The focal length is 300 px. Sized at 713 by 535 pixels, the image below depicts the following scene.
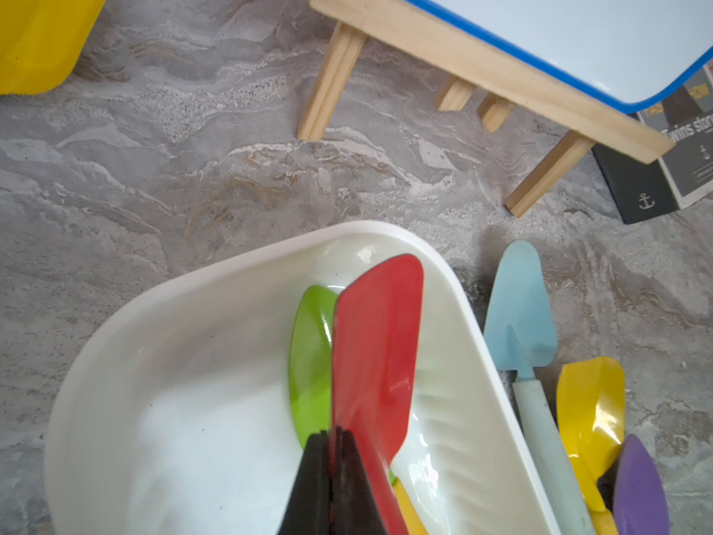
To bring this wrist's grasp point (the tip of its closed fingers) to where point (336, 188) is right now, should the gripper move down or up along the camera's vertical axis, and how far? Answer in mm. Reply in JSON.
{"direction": "up", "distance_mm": 102}

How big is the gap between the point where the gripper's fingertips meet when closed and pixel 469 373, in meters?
0.084

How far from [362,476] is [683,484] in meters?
0.387

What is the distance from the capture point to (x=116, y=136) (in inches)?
6.02

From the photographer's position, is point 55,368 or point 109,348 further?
point 55,368

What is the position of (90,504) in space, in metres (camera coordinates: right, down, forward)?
(-0.081, 0.067, 0.082)

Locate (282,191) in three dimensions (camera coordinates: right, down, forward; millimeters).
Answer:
(-48, -45, 186)

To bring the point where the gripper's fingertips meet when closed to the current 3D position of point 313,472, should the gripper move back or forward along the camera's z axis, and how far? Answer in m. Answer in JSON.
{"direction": "back", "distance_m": 0.021}

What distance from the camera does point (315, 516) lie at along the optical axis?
0.060 meters

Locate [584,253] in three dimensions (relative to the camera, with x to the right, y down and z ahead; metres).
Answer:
(0.206, -0.012, 0.295)

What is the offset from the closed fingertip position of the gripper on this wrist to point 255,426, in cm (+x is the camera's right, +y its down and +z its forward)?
(-4.5, 2.7, 5.9)

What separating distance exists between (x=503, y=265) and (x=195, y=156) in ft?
0.706

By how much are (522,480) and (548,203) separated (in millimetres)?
225

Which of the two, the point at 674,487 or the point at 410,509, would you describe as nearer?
the point at 410,509

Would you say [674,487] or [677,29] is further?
[674,487]

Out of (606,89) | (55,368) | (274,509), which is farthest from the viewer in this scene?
(606,89)

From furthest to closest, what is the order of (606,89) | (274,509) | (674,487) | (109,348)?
(674,487) > (606,89) > (274,509) > (109,348)

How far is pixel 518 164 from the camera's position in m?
0.280

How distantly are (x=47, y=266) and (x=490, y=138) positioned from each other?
0.315 meters

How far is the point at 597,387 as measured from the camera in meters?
0.242

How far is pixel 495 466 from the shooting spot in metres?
0.154

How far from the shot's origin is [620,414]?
9.64 inches

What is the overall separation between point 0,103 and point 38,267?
0.081 metres

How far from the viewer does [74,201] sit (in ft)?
0.458

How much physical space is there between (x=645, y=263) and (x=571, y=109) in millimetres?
249

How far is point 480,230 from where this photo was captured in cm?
24.8

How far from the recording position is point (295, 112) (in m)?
0.200
